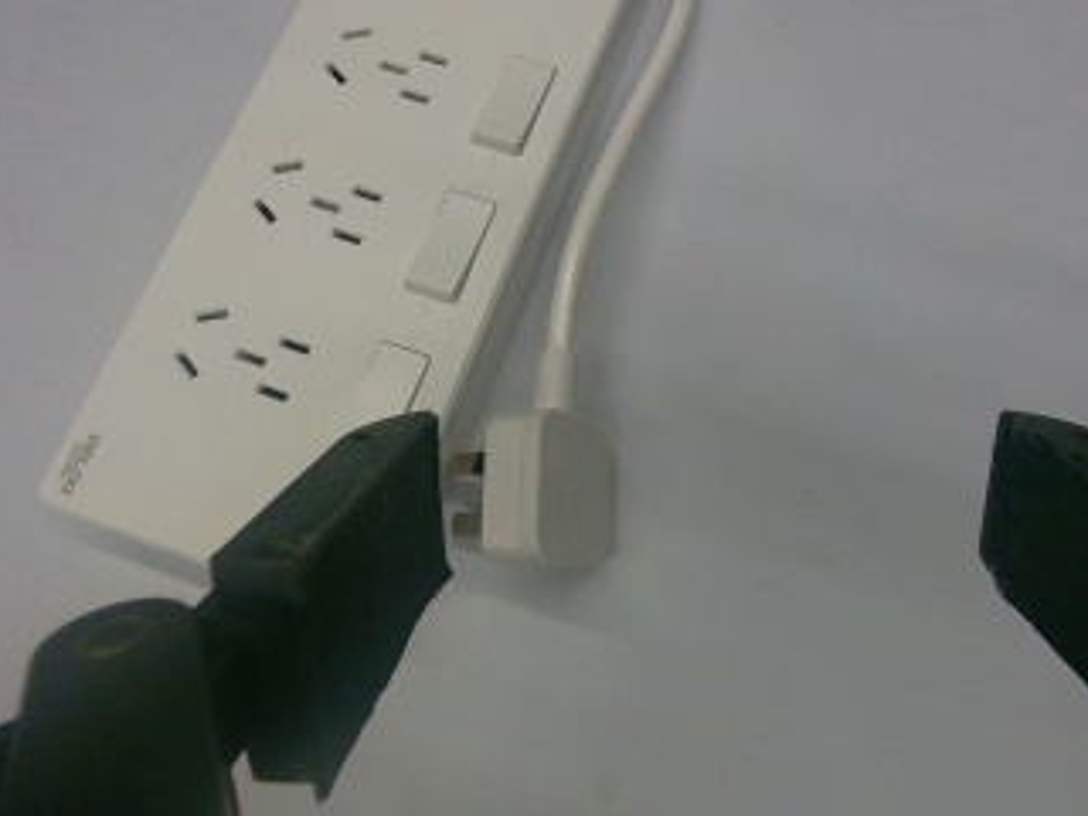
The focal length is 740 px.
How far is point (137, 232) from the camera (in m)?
0.216
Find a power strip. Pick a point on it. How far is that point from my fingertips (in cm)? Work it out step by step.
Where the fingertips would meet: pixel (703, 450), depth: about 11.2 cm
Power strip: pixel (324, 321), depth: about 18.4 cm
Forward = object depth - fingertip depth = 18.4 - 11.2 = 7.2 cm
Right of the fingertips: about -8.9 cm
Down from the fingertips: about -2.8 cm
Straight-line distance = sqrt(forward^2 + right^2 + down^2) = sqrt(7.2^2 + (-8.9)^2 + (-2.8)^2) = 11.8 cm
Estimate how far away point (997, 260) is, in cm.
21.5
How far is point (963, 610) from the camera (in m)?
0.192
